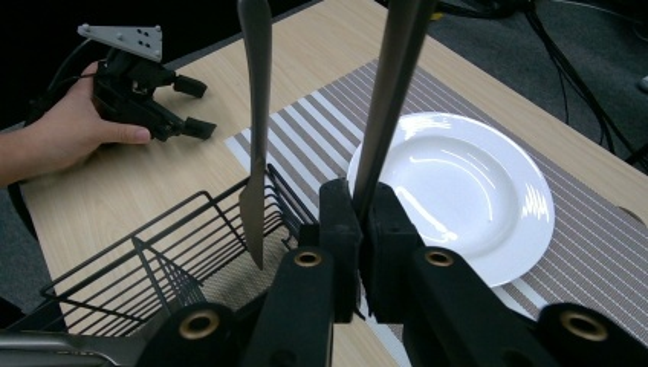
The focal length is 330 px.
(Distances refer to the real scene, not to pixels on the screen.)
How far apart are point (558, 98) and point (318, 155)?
131.6 centimetres

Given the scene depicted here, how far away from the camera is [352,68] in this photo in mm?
500

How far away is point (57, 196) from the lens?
0.40 meters

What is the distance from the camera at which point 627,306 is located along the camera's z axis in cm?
31.5

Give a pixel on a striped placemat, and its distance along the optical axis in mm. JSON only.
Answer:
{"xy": [581, 253], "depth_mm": 343}

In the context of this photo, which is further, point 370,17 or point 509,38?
point 509,38

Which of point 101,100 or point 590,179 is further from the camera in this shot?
point 590,179

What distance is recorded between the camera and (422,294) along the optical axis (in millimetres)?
64

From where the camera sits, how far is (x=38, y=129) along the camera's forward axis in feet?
1.14

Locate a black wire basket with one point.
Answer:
(144, 282)

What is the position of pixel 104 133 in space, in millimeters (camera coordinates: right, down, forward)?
(-241, -54, 364)

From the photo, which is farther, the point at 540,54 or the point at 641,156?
the point at 540,54

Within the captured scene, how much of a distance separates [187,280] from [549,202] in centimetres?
36.9

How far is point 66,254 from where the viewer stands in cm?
35.8

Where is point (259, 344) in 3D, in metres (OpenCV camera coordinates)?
(-0.010, 0.024, 0.049)

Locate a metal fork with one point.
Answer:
(390,100)

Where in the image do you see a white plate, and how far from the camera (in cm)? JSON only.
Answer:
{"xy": [460, 190], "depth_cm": 37.6}

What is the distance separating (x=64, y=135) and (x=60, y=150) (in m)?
0.02

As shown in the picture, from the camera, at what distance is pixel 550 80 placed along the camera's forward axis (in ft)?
4.43

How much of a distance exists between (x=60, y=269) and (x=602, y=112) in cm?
162.9

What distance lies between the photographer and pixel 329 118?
17.66 inches

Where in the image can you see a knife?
(254, 124)
